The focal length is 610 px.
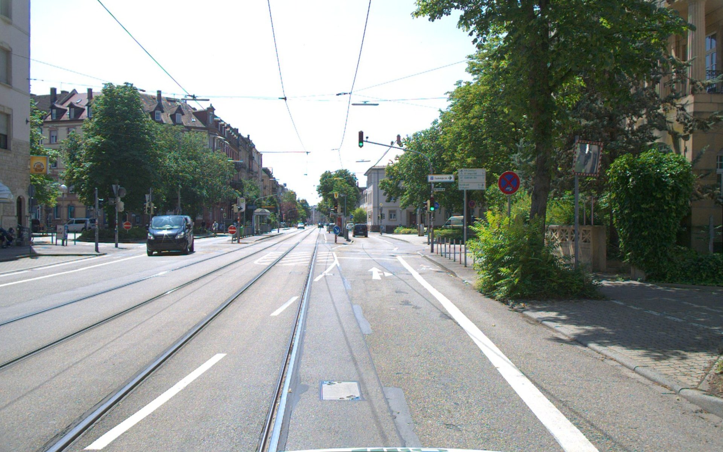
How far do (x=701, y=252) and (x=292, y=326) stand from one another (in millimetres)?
14863

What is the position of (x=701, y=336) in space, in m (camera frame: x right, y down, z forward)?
(4.70, 1.53, 8.55)

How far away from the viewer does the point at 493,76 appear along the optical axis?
15461 mm

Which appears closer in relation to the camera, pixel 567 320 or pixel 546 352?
pixel 546 352

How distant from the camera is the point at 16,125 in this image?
115 ft

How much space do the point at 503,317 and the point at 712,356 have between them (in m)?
3.91

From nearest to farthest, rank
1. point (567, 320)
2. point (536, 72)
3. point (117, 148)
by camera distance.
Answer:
point (567, 320)
point (536, 72)
point (117, 148)

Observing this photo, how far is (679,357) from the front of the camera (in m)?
7.38

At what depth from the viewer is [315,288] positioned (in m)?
14.3

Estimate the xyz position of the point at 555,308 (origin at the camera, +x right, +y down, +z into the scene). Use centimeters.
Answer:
(368, 160, 1189)

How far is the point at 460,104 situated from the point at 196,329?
3590 cm

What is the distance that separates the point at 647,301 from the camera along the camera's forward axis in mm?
11885

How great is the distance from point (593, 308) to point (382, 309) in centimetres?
408

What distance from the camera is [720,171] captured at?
69.0 ft

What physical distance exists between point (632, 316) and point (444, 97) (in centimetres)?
2929

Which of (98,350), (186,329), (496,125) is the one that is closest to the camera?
(98,350)

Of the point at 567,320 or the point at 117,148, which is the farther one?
the point at 117,148

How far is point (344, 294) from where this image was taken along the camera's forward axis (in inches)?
531

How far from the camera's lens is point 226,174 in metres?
77.5

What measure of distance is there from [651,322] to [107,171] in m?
50.9

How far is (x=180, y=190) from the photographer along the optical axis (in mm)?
65390

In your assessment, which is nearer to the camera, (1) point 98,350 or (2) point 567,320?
(1) point 98,350

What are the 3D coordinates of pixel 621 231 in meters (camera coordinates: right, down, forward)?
(6.86, 0.24, 16.39)
